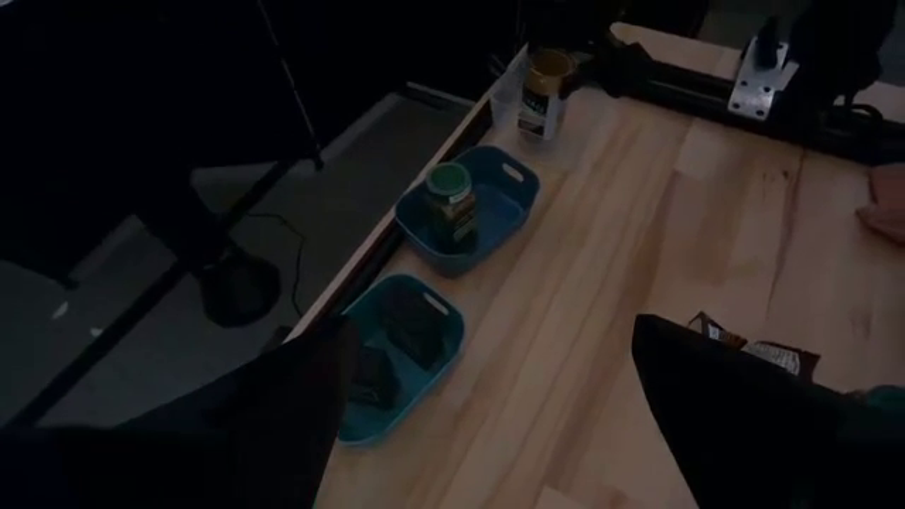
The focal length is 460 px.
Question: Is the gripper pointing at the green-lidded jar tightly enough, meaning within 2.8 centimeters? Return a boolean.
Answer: False

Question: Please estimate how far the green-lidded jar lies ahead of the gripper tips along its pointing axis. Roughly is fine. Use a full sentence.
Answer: To be level with the green-lidded jar, the gripper must still advance 34 centimeters.

